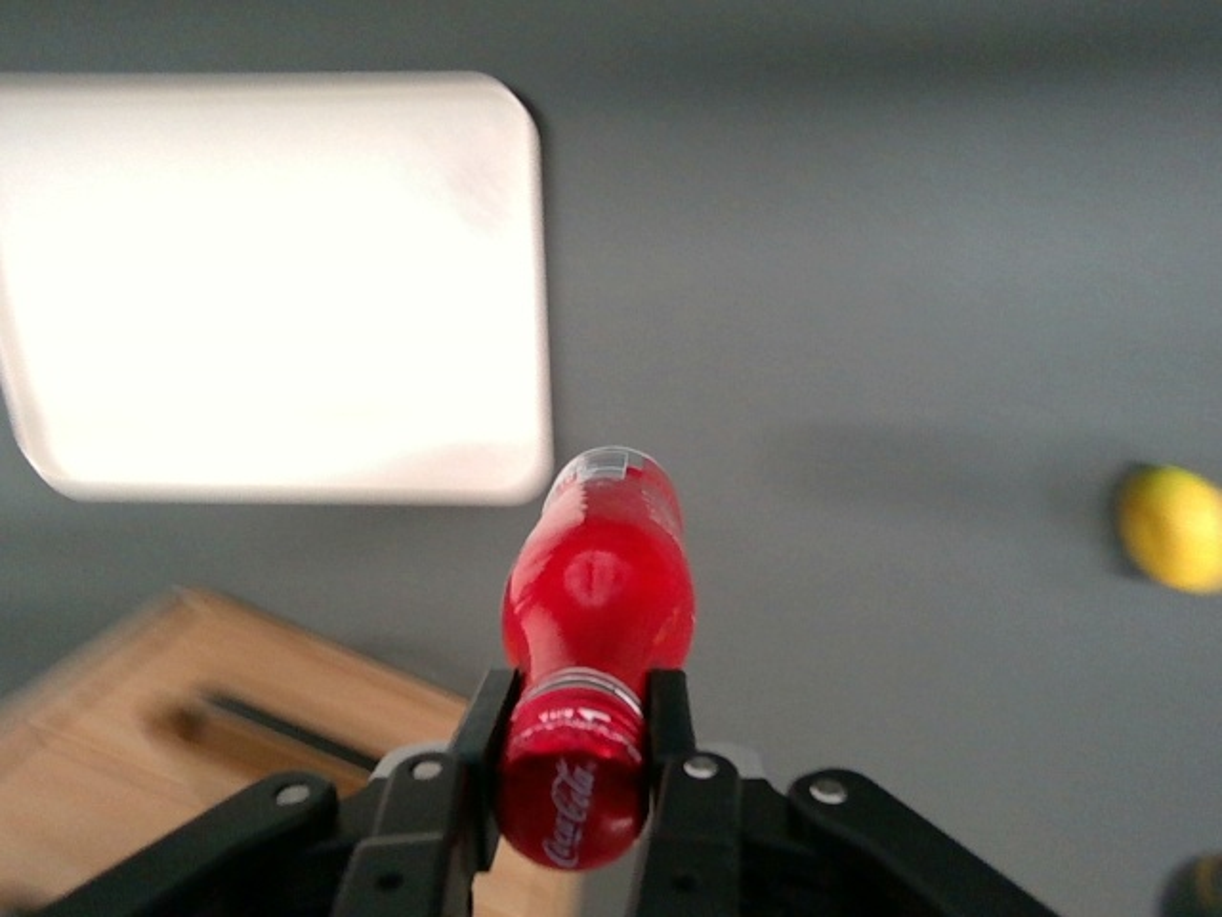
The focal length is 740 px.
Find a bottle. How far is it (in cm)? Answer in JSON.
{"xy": [600, 602], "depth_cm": 16.5}
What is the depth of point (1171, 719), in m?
0.53
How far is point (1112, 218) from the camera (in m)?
0.43
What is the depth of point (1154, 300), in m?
0.45
